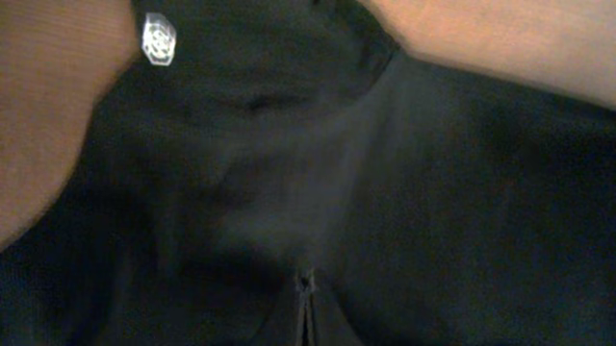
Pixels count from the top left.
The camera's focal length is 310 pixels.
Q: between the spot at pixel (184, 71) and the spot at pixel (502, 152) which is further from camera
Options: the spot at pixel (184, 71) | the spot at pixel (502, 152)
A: the spot at pixel (502, 152)
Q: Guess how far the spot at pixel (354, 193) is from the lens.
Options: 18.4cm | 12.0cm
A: 18.4cm
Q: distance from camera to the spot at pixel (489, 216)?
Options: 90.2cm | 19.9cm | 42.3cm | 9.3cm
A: 19.9cm
